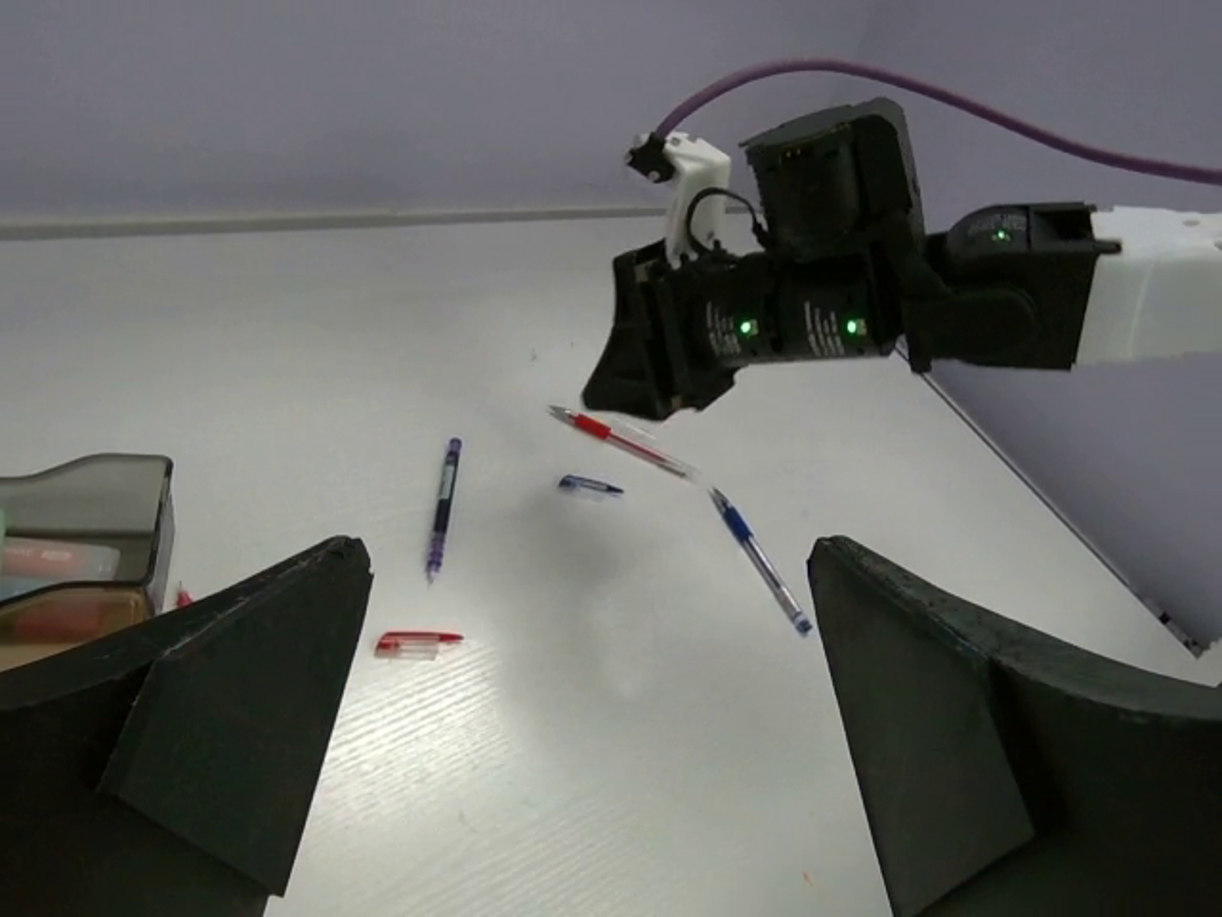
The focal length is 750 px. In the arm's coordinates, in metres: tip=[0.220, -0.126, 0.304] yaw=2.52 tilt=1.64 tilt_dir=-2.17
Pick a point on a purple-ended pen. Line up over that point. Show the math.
Purple-ended pen: at (455, 444)
Where the gripper would land: (402, 909)
Offset right in the image: about -0.021 m, after correcting for the viewing angle (in raw pixels, the point is right of the landing spot)
Offset up in the image: about 0.297 m
Image right, in the arm's axes = (cos(yaw), sin(yaw)) = (cos(2.52), sin(2.52)) = (-0.813, 0.582)
Image up, in the arm's axes = (-sin(yaw), cos(yaw)) = (-0.582, -0.813)
Move = offset right * image right + offset up * image up = -0.021 * (-0.813, 0.582) + 0.297 * (-0.582, -0.813) = (-0.156, -0.254) m
New position = tip + move = (0.220, -0.126) + (-0.156, -0.254) = (0.064, -0.380) m
Length of the move = sqrt((-0.156)^2 + (-0.254)^2) = 0.298 m
Lined up already (within 0.02 m)? 0.298 >= 0.02, so no
